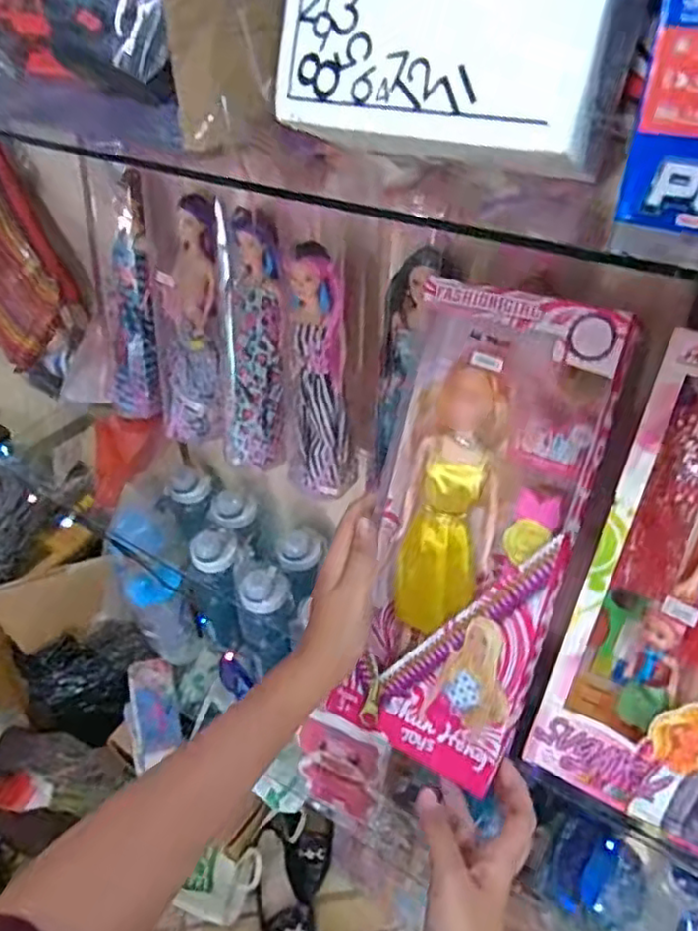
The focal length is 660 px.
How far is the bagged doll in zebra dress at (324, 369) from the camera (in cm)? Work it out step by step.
Edge pixels: (317, 241), (324, 497)
Real size ≈ 25.8 cm
Size in pixels = sqrt((324 - 317)^2 + (497 - 241)^2) = 256 px
Depth = focal length * real size / size in pixels = 660 * 25.8 / 256 = 66.5 cm
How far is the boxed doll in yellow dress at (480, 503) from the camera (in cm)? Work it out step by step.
Edge pixels: (539, 296), (431, 772)
Real size ≈ 35.4 cm
Size in pixels = sqrt((539 - 431)^2 + (772 - 296)^2) = 488 px
Depth = focal length * real size / size in pixels = 660 * 35.4 / 488 = 47.9 cm
